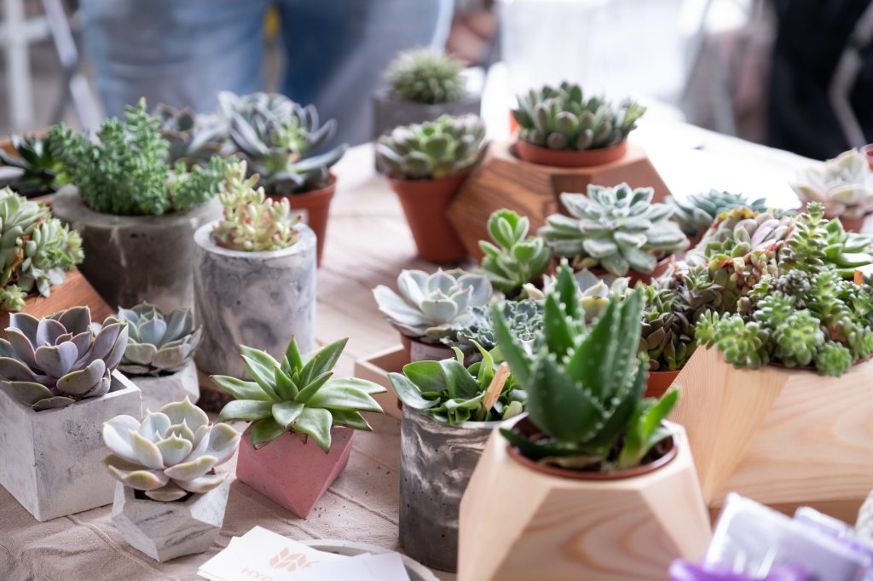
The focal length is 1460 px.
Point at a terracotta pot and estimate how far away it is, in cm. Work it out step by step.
Location: (569, 155)
Opposite edges: (517, 154), (622, 155)
Apparent span = √((622 − 517)² + (155 − 154)²) = 105 px
Real span ≈ 9.4 cm
Distance = focal length × real span / apparent span = 1460 × 9.4 / 105 = 130.7 cm
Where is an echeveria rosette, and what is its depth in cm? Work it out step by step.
Location: (297, 394)
Opposite edges: (213, 380), (384, 391)
Apparent span = √((384 − 213)² + (391 − 380)²) = 171 px
Real span ≈ 11.6 cm
Distance = focal length × real span / apparent span = 1460 × 11.6 / 171 = 99.0 cm
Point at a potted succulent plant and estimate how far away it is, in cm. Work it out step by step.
Location: (445, 445)
Opposite edges: (417, 560), (476, 346)
Apparent span = √((476 − 417)² + (560 − 346)²) = 222 px
Real span ≈ 14.2 cm
Distance = focal length × real span / apparent span = 1460 × 14.2 / 222 = 93.4 cm
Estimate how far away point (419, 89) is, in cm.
153.7
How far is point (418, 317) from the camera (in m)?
1.08
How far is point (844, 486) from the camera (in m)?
0.90
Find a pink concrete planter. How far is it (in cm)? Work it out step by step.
Location: (294, 468)
Opposite edges: (237, 476), (348, 460)
Apparent span = √((348 − 237)² + (476 − 460)²) = 112 px
Real span ≈ 7.6 cm
Distance = focal length × real span / apparent span = 1460 × 7.6 / 112 = 99.1 cm
